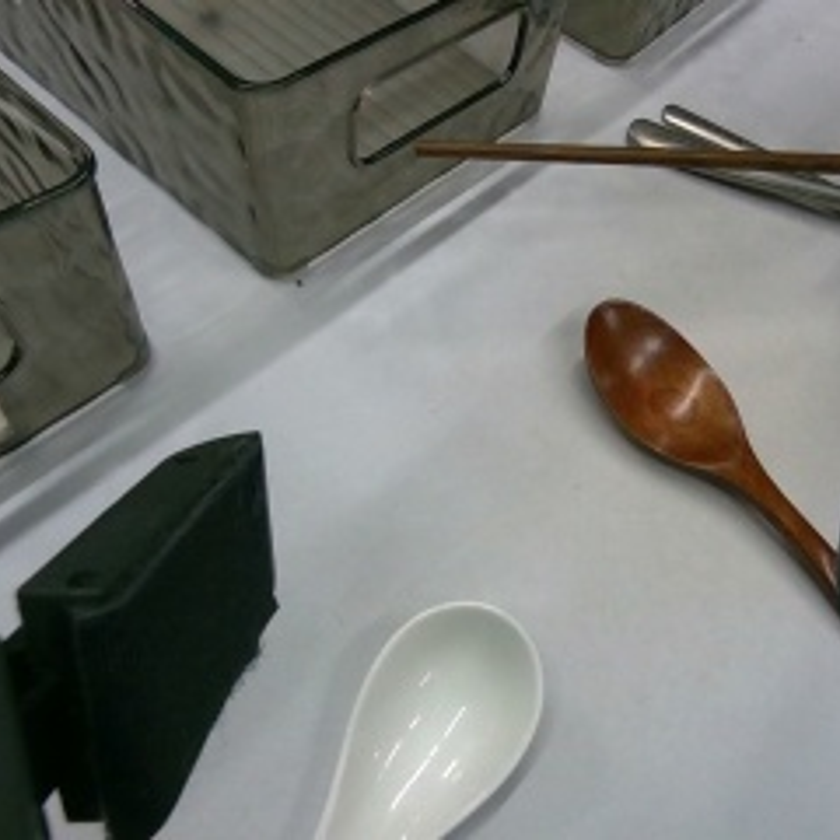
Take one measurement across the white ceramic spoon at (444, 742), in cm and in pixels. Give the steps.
Real size ≈ 4.1 cm
Opposite edges: (355, 698), (508, 775)
Apparent size = √((508 - 355)² + (775 - 698)²) = 171 px
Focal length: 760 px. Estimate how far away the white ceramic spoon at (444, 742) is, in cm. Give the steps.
Depth = focal length · real size / apparent size = 760 · 4.1 / 171 = 18.2 cm
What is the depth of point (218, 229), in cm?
26.0
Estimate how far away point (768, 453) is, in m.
0.256
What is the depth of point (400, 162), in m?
0.265
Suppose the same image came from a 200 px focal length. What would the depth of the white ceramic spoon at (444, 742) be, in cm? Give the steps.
Depth = focal length · real size / apparent size = 200 · 4.1 / 171 = 4.8 cm
